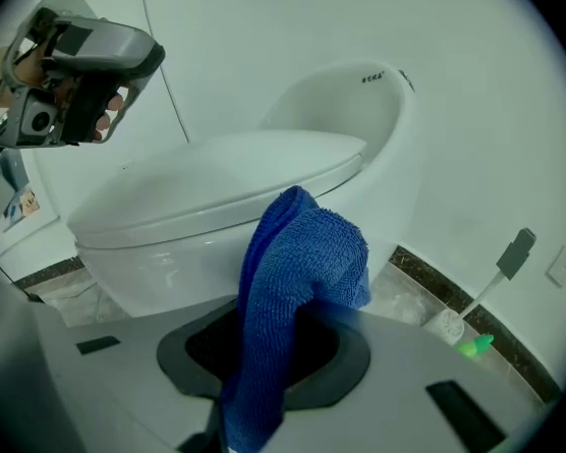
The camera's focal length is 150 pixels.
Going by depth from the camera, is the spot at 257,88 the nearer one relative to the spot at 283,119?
no
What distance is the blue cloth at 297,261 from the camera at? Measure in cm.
I'd estimate 8.2 cm.
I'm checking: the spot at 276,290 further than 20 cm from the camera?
no
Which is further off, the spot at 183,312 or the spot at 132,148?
The spot at 132,148 is further.
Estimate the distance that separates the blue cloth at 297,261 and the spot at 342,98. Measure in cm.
Around 36.1 cm.
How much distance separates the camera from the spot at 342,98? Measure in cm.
About 26.2 cm from the camera.
